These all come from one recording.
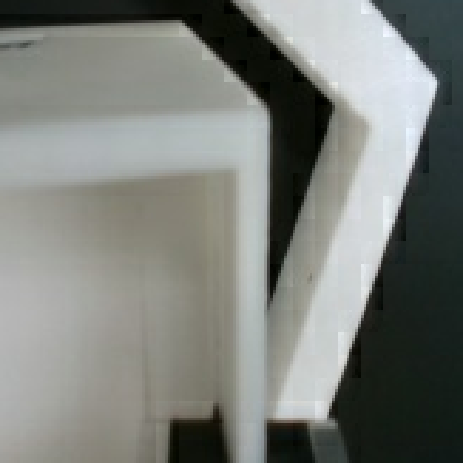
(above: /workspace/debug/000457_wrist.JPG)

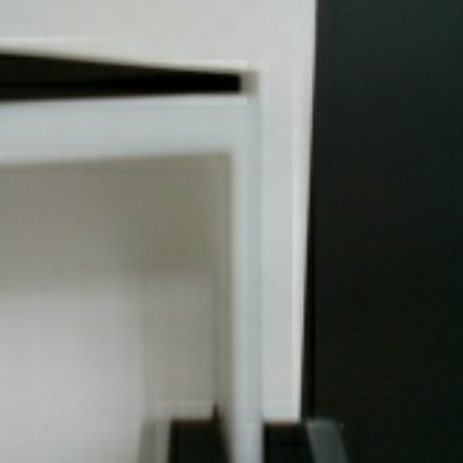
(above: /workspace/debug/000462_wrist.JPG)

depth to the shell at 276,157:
16 cm
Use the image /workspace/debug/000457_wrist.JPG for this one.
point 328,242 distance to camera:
17 cm
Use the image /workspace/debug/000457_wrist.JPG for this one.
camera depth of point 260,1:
15 cm
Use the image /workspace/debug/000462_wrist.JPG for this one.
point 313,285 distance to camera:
20 cm
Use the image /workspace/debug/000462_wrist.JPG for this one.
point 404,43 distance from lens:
20 cm
